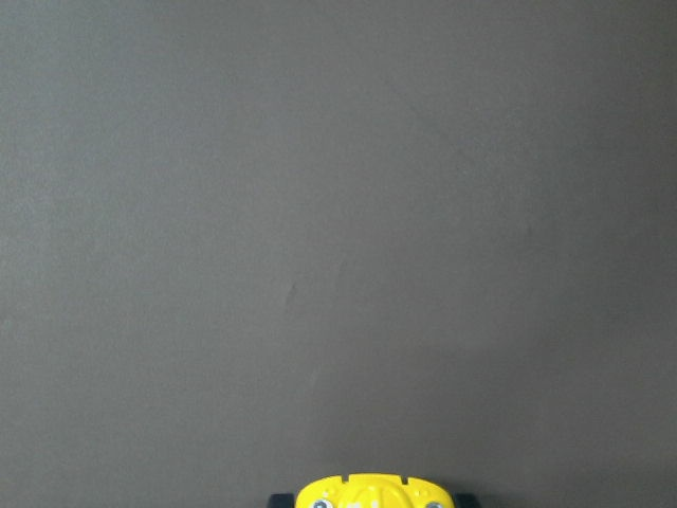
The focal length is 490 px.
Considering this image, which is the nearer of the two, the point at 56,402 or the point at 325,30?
the point at 56,402

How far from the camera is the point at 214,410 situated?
171 millimetres

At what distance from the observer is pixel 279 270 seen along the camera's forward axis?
0.586ft

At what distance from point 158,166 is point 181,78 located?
0.118 ft

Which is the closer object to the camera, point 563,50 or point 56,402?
point 56,402

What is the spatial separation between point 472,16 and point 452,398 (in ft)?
0.485

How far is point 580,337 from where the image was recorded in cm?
17.7

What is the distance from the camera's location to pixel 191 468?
0.550 ft

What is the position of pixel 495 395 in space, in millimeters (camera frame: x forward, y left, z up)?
(173, -55, -49)

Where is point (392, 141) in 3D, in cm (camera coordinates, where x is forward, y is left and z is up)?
(18.7, -2.0, 4.4)

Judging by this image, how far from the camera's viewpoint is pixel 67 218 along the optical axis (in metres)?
0.180

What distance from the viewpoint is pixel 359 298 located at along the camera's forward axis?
0.178 meters

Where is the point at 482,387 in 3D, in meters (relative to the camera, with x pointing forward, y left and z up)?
(0.174, -0.051, -0.046)

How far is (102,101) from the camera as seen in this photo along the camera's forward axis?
187 mm

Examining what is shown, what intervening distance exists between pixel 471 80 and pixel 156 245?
13.5 cm

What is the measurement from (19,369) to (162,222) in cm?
7.1

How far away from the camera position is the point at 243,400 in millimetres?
171

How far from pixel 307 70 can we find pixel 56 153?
99 mm

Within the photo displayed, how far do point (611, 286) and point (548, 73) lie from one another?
0.085m

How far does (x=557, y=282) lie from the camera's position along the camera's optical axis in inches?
7.09
